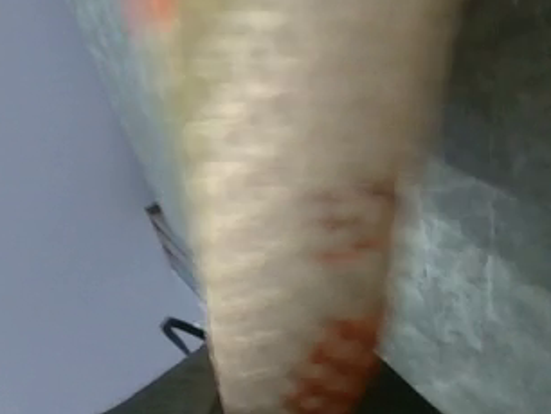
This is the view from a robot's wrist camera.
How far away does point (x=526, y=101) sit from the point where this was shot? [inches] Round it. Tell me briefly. 6in.
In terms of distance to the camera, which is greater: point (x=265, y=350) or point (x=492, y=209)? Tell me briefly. I'd go with point (x=492, y=209).
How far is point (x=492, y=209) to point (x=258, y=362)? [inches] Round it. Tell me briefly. That's roughly 4in.
